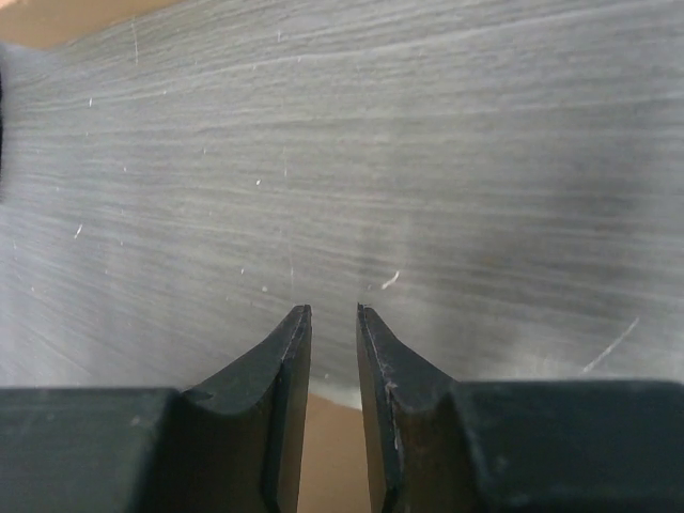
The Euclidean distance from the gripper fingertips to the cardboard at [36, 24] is 13.9in.
